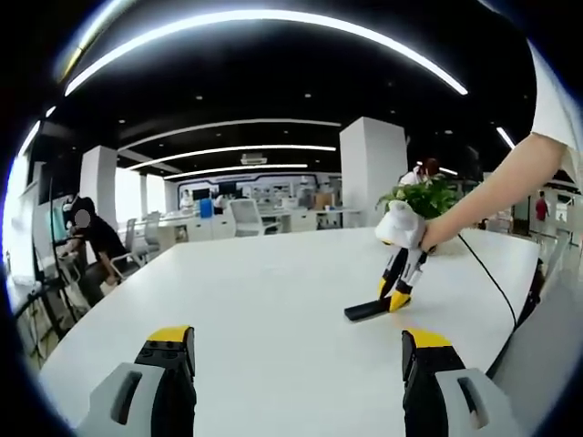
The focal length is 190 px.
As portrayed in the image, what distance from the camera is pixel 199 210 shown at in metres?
3.166

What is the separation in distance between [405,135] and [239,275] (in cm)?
434.6

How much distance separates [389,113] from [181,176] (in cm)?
545.8

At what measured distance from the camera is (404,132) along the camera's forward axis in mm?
3229

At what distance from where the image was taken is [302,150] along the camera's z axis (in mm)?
5024

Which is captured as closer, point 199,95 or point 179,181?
point 199,95

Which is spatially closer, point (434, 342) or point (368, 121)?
point (434, 342)

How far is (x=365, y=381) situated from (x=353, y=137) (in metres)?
3.721

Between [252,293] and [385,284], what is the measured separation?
0.308 metres

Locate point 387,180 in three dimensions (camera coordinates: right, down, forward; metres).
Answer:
(1.511, -0.946, 3.033)

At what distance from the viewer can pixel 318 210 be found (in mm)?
2956

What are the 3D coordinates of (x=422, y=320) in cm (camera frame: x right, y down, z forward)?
(22.9, 16.1, 28.5)

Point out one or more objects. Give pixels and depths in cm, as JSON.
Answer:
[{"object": "table", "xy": [254, 299], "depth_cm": 41.6}]

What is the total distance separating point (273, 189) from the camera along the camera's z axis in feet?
16.690

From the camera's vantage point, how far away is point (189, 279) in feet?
1.685

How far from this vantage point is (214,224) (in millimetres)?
2486

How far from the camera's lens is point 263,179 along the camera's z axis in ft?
16.482

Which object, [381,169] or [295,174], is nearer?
[381,169]
